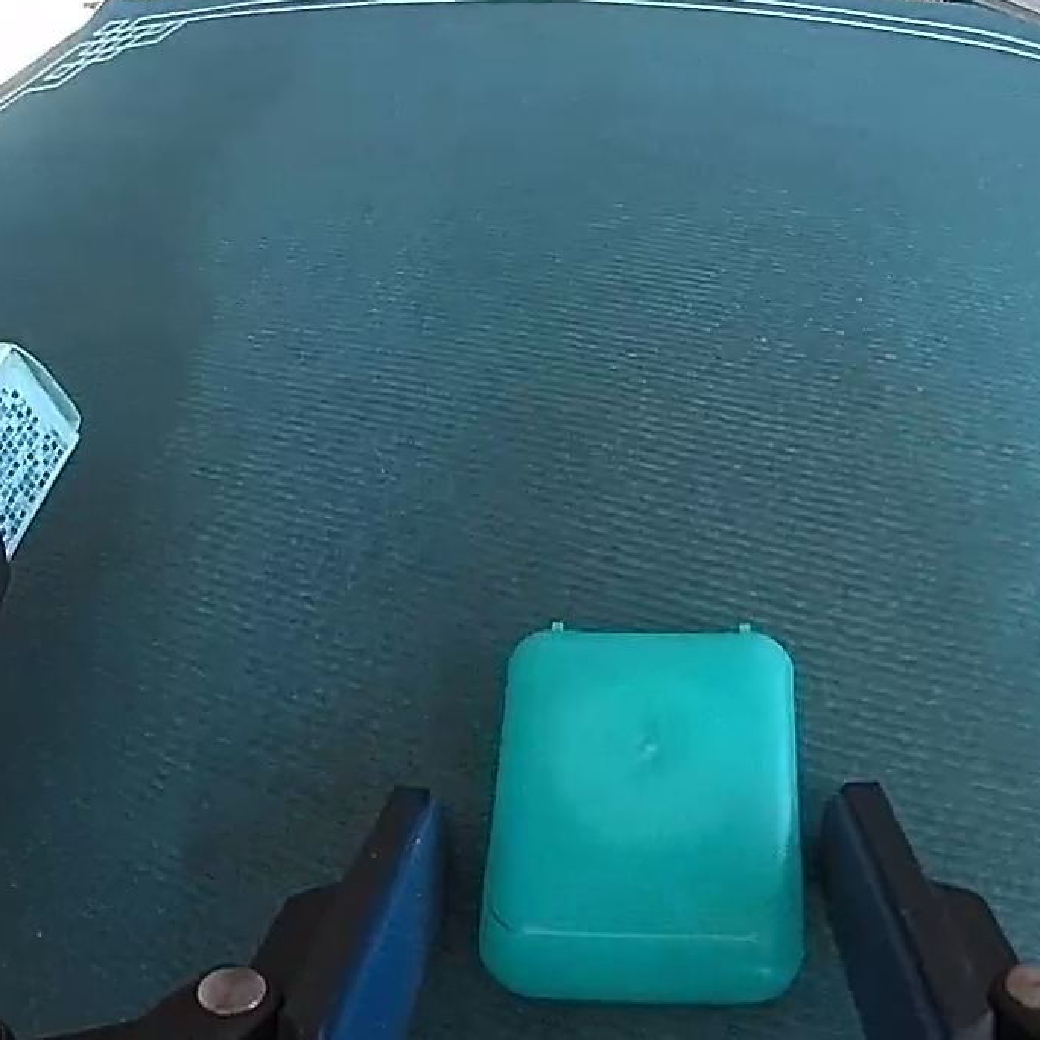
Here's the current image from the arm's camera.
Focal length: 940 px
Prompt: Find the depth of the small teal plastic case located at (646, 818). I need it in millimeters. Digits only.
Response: 109

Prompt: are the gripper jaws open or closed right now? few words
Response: open, not gripping yet

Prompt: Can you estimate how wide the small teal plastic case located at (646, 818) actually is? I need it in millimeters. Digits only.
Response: 38

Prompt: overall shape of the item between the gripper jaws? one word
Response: Rectangular

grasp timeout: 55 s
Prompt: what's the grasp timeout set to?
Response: The grasp timeout is 55 s.

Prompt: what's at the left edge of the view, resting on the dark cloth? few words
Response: a pale item with a grid of holes

